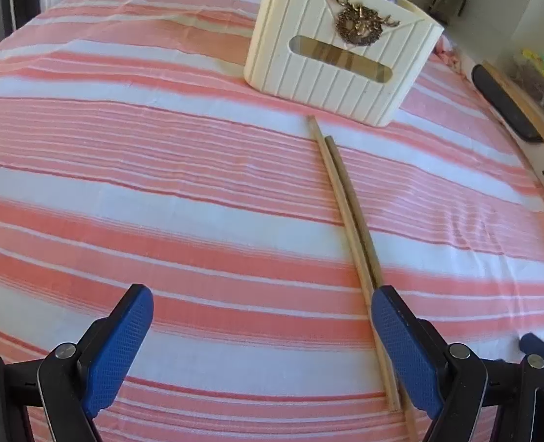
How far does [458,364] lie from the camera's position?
6.4 cm

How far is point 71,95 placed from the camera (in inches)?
7.85

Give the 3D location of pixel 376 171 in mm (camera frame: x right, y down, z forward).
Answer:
(86, -40, 237)

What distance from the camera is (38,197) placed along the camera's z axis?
5.71 inches

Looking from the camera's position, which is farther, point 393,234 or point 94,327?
point 393,234

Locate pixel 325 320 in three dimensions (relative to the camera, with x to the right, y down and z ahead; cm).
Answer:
(2.9, 5.4, 15.5)

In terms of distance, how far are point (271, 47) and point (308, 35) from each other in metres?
0.034

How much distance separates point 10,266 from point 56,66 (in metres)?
0.216

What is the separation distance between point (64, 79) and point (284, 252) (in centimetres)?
24.8

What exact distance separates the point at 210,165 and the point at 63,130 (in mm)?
118

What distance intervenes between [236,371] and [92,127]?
19.0cm

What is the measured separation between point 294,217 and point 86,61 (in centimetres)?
25.4

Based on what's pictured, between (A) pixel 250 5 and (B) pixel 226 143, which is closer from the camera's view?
(B) pixel 226 143

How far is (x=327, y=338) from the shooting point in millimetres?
150

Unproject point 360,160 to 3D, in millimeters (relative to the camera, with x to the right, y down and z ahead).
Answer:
(74, -50, 240)

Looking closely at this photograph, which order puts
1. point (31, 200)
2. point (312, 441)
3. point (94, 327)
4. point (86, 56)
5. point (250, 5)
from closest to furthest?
point (94, 327), point (312, 441), point (31, 200), point (86, 56), point (250, 5)

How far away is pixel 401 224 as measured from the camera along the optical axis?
212mm

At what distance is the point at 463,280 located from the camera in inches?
7.84

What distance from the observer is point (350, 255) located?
184mm

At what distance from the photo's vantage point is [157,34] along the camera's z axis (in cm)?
28.4

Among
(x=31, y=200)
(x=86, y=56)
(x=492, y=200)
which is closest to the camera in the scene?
(x=31, y=200)

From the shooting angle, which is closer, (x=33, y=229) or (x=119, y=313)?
(x=119, y=313)

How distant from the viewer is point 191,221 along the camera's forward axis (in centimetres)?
16.8
